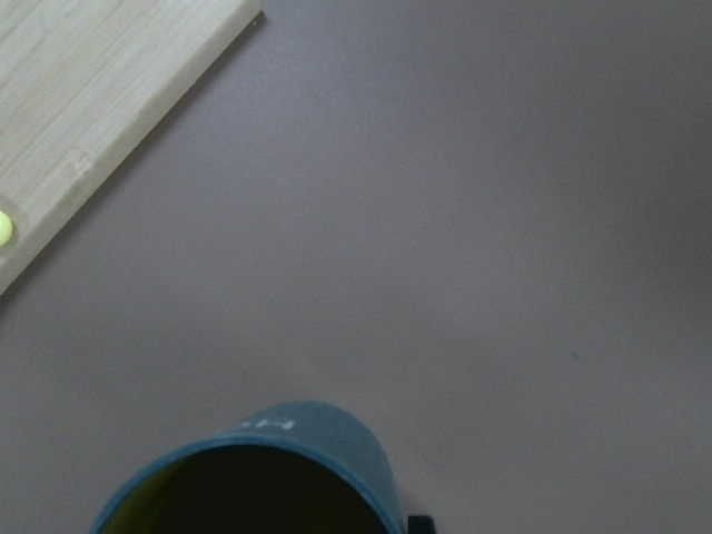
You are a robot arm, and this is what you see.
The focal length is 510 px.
1. For my depth test, please say which of the spot at column 462, row 502 and the spot at column 239, row 110 is the farther object. Use a full sentence.
Comparing how far the spot at column 462, row 502 and the spot at column 239, row 110 are from the camera, the farther is the spot at column 239, row 110.
2. Would you say the spot at column 563, row 213 lies more than 100 millimeters from where the camera is?
Yes
3. Tell me how far into the scene the spot at column 59, row 310 sits, measured from the camera. Use a full sentence.
The range from the camera to the spot at column 59, row 310 is 301 millimeters.
4. Say the depth of the spot at column 661, row 407. Use a full sentence.
The z-distance from the camera to the spot at column 661, row 407 is 256 millimeters.
5. distance from camera to the spot at column 585, row 356? Use a full sentence.
The depth of the spot at column 585, row 356 is 264 millimeters.
6. How far from the spot at column 661, row 407 is the spot at column 585, row 356? Use a full sentence.
The real-world distance between the spot at column 585, row 356 and the spot at column 661, row 407 is approximately 43 millimeters.
